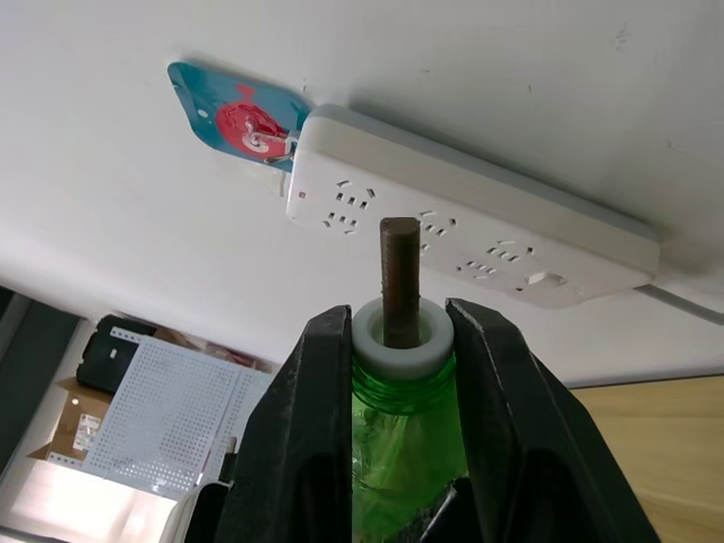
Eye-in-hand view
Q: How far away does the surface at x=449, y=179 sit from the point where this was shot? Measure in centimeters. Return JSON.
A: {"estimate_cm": 18.8}
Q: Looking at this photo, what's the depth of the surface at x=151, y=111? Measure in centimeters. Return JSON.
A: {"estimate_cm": 25.3}
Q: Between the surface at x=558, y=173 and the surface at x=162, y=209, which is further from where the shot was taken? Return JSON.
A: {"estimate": "surface at x=162, y=209"}
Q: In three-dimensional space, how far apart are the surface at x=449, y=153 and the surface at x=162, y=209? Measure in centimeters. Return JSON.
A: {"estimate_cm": 32.3}
